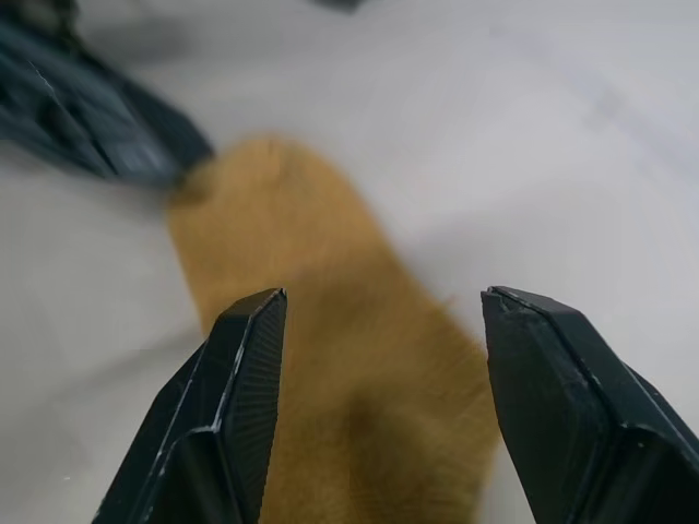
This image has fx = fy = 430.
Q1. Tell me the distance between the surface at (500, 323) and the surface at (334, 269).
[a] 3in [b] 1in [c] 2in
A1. a

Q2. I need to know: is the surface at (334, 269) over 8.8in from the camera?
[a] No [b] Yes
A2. a

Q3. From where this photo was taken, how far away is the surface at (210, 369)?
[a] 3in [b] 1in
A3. a

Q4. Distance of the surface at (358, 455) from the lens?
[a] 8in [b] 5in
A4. b

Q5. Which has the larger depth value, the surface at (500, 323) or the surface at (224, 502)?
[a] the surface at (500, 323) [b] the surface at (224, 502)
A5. a

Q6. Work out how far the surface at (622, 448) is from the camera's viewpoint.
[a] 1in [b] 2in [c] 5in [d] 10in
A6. b

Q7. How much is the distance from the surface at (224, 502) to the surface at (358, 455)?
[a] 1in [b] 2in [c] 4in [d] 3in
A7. d

